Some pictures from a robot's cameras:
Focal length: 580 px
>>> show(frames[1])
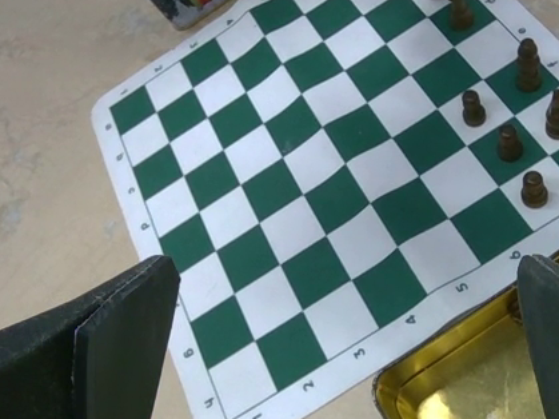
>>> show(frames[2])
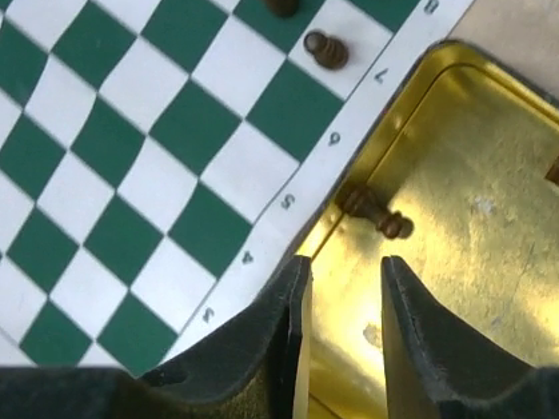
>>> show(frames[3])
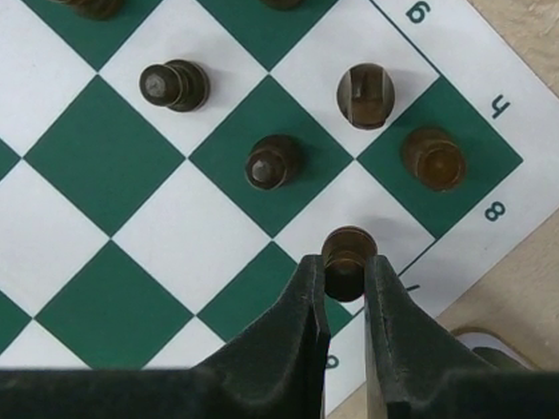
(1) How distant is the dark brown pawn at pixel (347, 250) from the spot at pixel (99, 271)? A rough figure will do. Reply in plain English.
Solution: Best guess: 9 cm.
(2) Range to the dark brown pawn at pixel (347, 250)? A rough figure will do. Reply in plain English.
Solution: 16 cm from the camera.
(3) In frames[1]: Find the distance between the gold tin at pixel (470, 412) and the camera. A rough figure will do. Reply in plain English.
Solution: The depth is 31 cm.
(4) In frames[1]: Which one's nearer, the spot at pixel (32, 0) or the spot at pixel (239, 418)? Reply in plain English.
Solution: The spot at pixel (239, 418) is nearer.
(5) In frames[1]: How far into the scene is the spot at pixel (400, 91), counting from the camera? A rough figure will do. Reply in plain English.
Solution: Somewhere near 41 cm.
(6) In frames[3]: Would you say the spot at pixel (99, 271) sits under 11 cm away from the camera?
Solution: no
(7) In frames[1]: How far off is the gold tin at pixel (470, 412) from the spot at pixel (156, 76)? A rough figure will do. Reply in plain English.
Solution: Looks like 37 cm.
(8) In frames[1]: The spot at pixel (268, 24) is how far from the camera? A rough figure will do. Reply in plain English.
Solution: That's 49 cm.
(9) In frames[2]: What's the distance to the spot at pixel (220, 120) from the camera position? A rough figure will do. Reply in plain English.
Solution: 29 cm or so.
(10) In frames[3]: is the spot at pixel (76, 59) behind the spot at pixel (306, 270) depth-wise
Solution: yes
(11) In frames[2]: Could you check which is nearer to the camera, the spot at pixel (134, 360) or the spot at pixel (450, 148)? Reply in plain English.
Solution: The nearer one is the spot at pixel (450, 148).
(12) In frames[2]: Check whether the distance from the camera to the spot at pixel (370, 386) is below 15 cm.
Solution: no
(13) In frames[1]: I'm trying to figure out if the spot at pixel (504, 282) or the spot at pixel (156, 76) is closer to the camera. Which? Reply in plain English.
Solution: The spot at pixel (504, 282), I think.
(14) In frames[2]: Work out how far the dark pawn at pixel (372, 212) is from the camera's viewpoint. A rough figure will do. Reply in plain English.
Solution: 26 cm, roughly.
